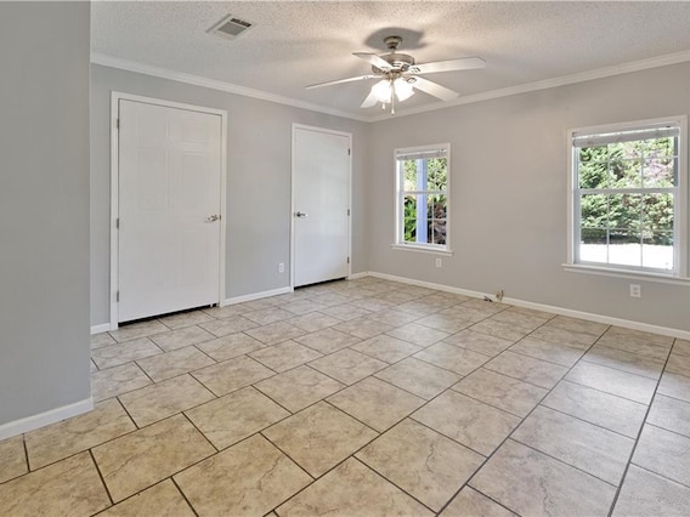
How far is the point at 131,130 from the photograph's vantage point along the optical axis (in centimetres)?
349

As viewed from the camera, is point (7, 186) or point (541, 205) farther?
point (541, 205)

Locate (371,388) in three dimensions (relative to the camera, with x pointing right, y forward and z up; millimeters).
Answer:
(161, 2465, -823)

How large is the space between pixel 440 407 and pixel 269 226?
3106mm

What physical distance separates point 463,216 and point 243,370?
338 centimetres

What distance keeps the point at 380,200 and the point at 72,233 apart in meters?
4.38

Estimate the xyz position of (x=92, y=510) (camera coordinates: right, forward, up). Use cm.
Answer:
(-94, 142, -94)

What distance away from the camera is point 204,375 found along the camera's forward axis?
2590 mm

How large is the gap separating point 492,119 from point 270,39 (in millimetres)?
2737

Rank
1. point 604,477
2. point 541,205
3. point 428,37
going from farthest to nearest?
point 541,205 → point 428,37 → point 604,477

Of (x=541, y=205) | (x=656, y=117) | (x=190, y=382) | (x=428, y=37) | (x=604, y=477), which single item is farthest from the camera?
(x=541, y=205)

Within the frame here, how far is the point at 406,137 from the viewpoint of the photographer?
542cm

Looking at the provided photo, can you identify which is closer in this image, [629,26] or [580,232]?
[629,26]

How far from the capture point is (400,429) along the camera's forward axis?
2.03 meters

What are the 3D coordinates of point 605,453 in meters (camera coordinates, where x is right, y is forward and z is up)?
(1.22, 1.88, -0.92)

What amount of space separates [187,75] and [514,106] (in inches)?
136

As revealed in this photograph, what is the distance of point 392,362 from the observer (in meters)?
2.89

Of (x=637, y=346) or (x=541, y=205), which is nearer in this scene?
(x=637, y=346)

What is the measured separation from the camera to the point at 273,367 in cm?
275

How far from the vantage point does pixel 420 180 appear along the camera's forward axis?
5431mm

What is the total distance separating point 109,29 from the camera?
9.19ft

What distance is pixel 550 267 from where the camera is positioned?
13.8ft

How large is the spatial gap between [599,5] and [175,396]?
3598 mm
